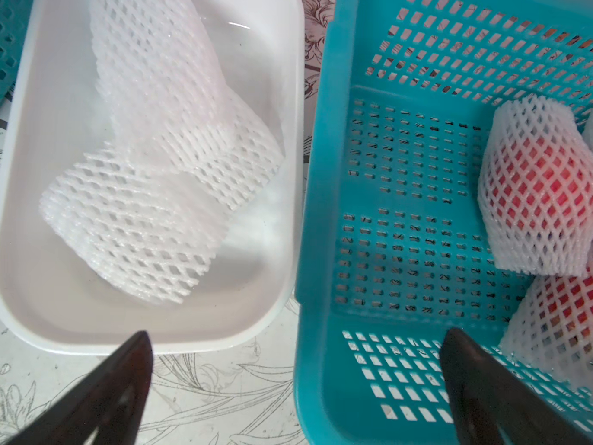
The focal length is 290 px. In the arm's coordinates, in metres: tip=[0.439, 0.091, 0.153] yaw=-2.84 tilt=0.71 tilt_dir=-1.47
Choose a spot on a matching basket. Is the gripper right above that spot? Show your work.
Matching basket: pixel (406, 39)
Going straight down, the gripper lands at: (274, 307)
Gap right in the image ~ 0.095 m
Gap up in the image ~ 0.179 m
Image right, in the arm's axes = (cos(yaw), sin(yaw)) = (cos(-2.84), sin(-2.84)) = (-0.955, -0.297)
Image up, in the arm's axes = (-sin(yaw), cos(yaw)) = (0.297, -0.955)
Move = gap right * image right + gap up * image up = 0.095 * (-0.955, -0.297) + 0.179 * (0.297, -0.955) = (-0.038, -0.199) m
Goal = tip + move = (0.439, 0.091) + (-0.038, -0.199) = (0.401, -0.108) m
Distance to move = sqrt((-0.038)**2 + (-0.199)**2) = 0.203 m
Lined up (within 0.02 m)? 0.203 >= 0.02, so no
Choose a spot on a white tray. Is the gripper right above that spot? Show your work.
White tray: pixel (23, 286)
Going straight down, the gripper lands at: (274, 307)
Gap right in the image ~ -0.135 m
Gap up in the image ~ 0.012 m
Image right, in the arm's axes = (cos(yaw), sin(yaw)) = (cos(-2.84), sin(-2.84)) = (-0.955, -0.297)
Image up, in the arm's axes = (-sin(yaw), cos(yaw)) = (0.297, -0.955)
Move = gap right * image right + gap up * image up = -0.135 * (-0.955, -0.297) + 0.012 * (0.297, -0.955) = (0.132, 0.029) m
Goal = tip + move = (0.439, 0.091) + (0.132, 0.029) = (0.571, 0.120) m
Distance to move = sqrt(0.132**2 + 0.029**2) = 0.135 m
Lined up (within 0.02 m)? 0.135 >= 0.02, so no
